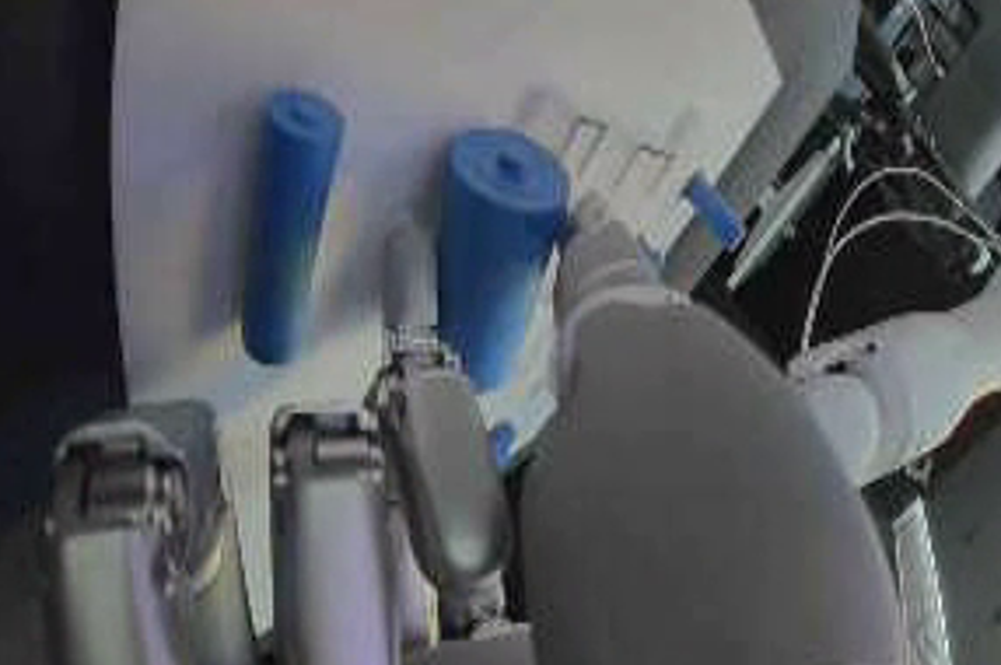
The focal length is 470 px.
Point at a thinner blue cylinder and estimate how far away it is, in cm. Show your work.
Location: (285, 222)
Edge pixels: (268, 360), (306, 94)
Apparent size = √((306 − 268)² + (360 − 94)²) = 269 px
Physical size ≈ 4.7 cm
Distance from the camera = focal length × physical size ÷ apparent size = 470 × 4.7 ÷ 269 = 8.2 cm
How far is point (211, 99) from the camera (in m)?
0.066
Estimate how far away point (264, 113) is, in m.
0.075
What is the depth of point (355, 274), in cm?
12.4
